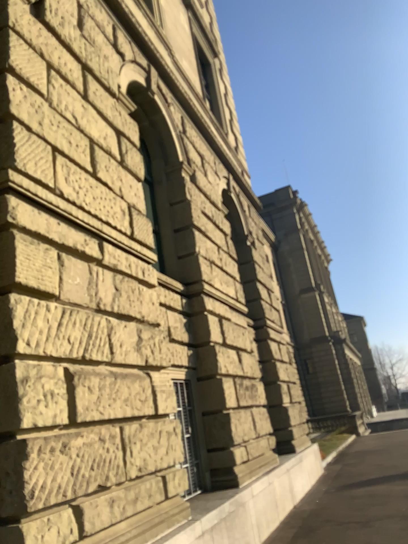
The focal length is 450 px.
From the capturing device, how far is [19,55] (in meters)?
4.17

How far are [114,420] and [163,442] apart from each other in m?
0.95

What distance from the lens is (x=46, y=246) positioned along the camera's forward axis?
147 inches

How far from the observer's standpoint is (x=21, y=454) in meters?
2.94

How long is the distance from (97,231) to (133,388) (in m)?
1.63

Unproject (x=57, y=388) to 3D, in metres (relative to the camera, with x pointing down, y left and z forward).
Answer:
(0.93, 1.10, 3.37)

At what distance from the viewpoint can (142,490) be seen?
4027 millimetres

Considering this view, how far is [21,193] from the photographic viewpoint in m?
3.58

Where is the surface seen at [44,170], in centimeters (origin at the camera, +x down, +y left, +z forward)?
(-86, 142, 398)

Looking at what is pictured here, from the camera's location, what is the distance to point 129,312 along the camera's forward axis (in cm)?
473

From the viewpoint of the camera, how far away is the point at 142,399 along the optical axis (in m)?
4.50

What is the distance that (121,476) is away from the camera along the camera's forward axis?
3.76 metres

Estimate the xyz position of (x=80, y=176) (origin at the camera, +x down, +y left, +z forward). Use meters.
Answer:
(-0.92, 1.25, 4.57)

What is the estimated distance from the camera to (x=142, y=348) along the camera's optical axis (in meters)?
4.76

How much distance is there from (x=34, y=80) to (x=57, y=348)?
2617 mm
